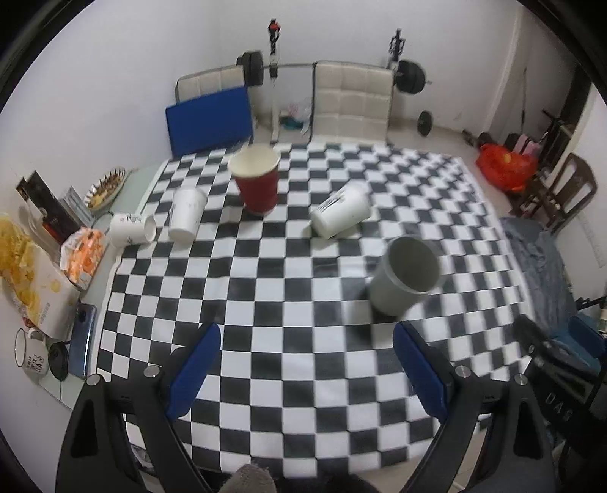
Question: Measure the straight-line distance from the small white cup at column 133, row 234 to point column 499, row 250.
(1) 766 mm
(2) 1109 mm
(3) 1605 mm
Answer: 1

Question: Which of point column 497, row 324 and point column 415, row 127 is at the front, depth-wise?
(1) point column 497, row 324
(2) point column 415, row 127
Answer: 1

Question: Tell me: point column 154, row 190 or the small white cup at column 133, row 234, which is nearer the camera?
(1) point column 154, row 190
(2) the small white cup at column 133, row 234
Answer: 2

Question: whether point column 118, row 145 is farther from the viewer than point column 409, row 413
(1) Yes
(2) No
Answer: 1

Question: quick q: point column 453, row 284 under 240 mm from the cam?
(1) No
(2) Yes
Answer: 1

